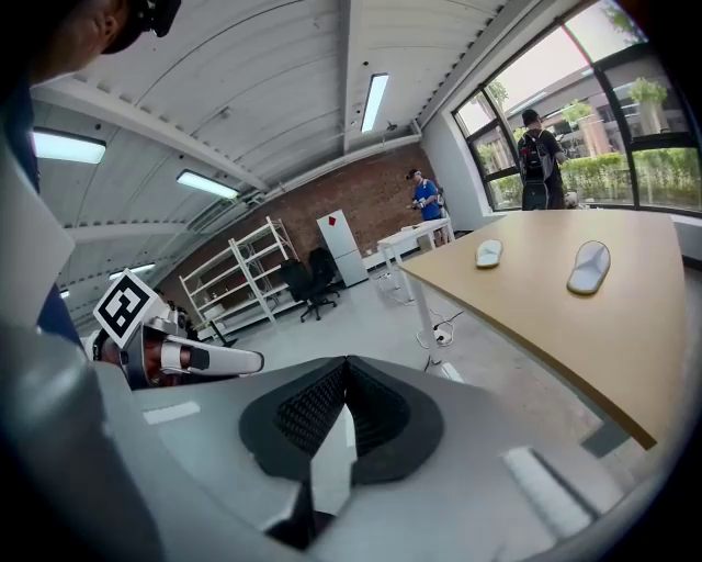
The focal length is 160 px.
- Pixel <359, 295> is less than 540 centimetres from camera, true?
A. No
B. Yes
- B
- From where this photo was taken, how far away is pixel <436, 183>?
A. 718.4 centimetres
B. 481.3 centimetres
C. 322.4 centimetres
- C
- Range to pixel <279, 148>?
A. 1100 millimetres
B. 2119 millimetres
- B
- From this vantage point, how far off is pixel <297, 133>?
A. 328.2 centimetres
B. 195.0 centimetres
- B
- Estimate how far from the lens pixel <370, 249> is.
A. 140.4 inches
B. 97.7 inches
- A
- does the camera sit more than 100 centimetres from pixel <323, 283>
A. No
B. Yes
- B
